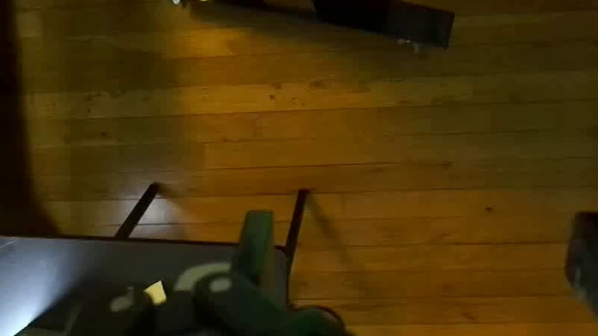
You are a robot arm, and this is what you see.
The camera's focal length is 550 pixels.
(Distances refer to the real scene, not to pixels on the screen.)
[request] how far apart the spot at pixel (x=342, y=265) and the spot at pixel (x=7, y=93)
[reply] About 0.89 metres.
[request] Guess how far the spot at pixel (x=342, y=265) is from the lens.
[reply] Depth: 1.29 metres.
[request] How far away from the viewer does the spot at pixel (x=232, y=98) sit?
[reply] Somewhere near 1.27 metres.
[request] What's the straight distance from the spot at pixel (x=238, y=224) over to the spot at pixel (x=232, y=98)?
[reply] Roughly 0.30 metres in a straight line.
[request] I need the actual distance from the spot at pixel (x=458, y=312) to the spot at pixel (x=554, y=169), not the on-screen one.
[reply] 0.39 metres or so.
